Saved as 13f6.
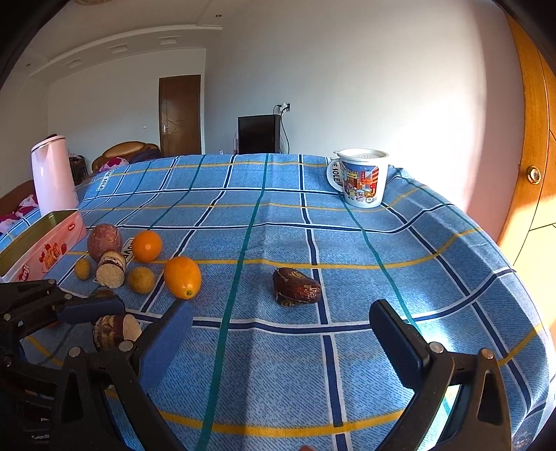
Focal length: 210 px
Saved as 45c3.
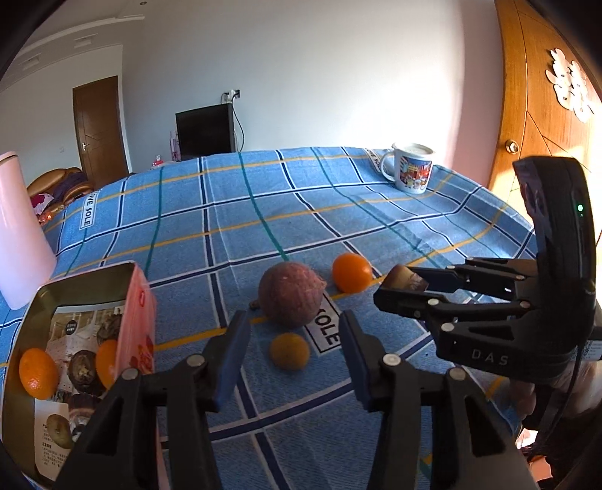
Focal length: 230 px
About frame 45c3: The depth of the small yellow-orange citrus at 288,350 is 14 centimeters.
